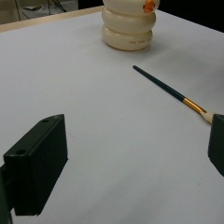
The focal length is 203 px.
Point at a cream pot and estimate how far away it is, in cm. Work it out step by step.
Location: (128, 25)
Edge pixels: (103, 25), (153, 25)
Apparent size = 153 - 103 = 50 px
Real size: about 9.1 cm
Depth = focal length * real size / apparent size = 203 * 9.1 / 50 = 36.9 cm
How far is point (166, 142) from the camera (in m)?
0.227
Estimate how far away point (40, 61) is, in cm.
33.0
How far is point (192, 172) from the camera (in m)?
0.201
